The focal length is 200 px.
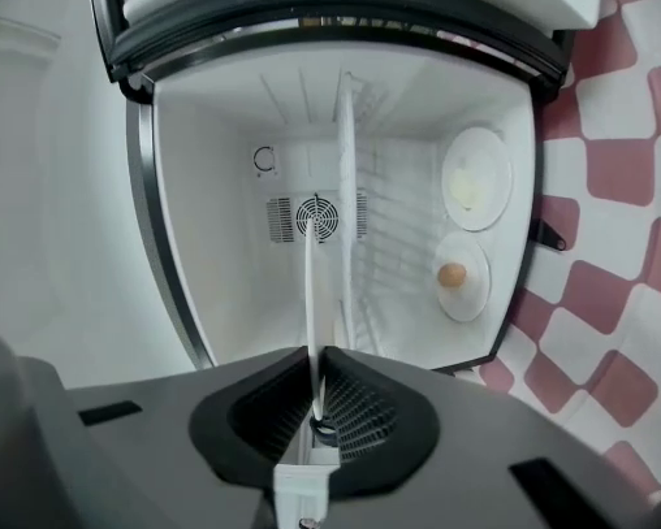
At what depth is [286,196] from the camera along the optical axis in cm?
35.7

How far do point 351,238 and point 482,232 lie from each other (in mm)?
213

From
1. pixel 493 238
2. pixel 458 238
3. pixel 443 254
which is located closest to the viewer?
pixel 493 238

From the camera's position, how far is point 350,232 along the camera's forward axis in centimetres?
22.0

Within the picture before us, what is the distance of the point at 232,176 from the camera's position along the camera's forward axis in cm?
27.9

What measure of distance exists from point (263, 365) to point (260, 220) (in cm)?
33.3

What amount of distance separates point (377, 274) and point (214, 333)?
33.4 centimetres

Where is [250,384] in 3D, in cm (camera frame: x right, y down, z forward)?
(-3.0, 4.6, 6.6)

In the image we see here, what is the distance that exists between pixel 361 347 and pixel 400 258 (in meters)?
0.214

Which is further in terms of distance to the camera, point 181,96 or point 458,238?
point 458,238

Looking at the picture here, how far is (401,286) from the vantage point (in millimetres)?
440

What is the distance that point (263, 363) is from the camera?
0.087 meters

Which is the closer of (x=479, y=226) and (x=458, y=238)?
(x=479, y=226)

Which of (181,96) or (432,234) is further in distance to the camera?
(432,234)

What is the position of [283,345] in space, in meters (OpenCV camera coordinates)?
(-0.076, 0.131, 0.302)

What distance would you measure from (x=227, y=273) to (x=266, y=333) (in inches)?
5.06

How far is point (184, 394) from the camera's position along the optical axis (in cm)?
5.1

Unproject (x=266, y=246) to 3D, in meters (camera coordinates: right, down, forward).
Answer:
(-0.132, -0.037, 0.389)

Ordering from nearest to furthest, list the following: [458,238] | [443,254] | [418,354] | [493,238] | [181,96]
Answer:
[181,96] < [493,238] < [418,354] < [458,238] < [443,254]

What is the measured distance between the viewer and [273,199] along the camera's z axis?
35.8 centimetres

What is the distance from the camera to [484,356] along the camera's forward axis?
0.258m

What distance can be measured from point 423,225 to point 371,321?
226 millimetres

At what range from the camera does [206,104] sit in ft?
0.541
